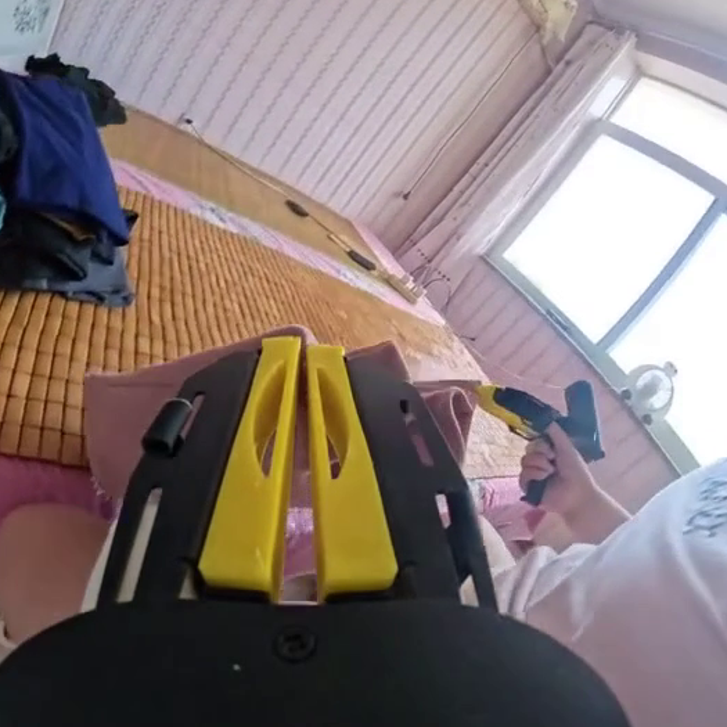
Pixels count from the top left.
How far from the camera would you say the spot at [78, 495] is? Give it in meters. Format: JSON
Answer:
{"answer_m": 0.344}
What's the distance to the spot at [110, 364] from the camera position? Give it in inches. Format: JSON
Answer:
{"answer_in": 19.5}
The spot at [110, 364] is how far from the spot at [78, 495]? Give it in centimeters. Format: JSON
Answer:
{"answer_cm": 21.8}
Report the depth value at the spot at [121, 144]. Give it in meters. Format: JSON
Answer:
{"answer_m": 1.134}
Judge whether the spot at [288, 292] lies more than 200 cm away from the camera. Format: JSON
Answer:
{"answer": false}
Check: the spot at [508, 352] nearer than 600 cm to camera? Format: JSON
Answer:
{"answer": true}
